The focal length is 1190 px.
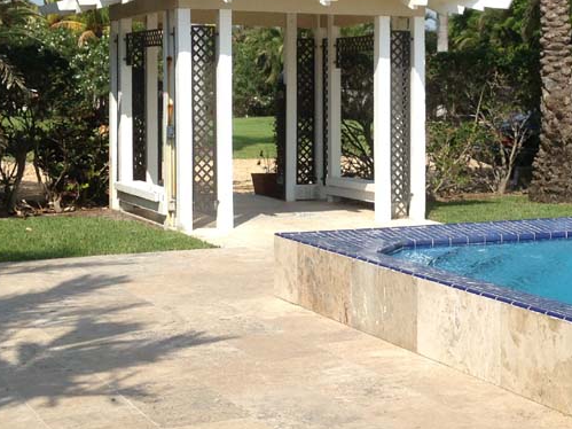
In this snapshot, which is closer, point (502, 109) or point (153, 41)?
point (153, 41)

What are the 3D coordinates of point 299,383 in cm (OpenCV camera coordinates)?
(9, 106, 762)

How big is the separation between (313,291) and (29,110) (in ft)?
28.4

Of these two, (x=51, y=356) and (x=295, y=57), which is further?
(x=295, y=57)

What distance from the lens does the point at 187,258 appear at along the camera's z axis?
1294 cm

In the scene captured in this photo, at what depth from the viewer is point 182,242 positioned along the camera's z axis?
46.0ft

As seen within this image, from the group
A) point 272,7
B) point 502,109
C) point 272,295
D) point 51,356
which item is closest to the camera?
point 51,356

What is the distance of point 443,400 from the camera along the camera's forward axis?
715 centimetres

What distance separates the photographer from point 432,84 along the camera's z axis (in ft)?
64.5

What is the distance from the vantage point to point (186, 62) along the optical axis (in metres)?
14.7

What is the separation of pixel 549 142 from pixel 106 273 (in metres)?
8.34

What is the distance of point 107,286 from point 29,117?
682cm

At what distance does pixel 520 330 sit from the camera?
7.20 meters

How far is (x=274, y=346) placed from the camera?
8651 millimetres

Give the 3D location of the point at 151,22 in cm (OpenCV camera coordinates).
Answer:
(-186, -267, 1661)

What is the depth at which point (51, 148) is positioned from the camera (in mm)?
17776

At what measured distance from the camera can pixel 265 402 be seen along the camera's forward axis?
23.6 feet

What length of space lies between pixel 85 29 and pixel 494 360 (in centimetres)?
3290

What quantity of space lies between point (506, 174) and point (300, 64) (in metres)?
4.06

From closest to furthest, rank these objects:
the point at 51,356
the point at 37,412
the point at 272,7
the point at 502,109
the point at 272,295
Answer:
the point at 37,412 < the point at 51,356 < the point at 272,295 < the point at 272,7 < the point at 502,109

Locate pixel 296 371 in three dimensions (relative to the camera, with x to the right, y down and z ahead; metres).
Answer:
(0.07, 1.02, 7.94)

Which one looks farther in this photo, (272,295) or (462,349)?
(272,295)

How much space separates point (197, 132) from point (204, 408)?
27.3 feet
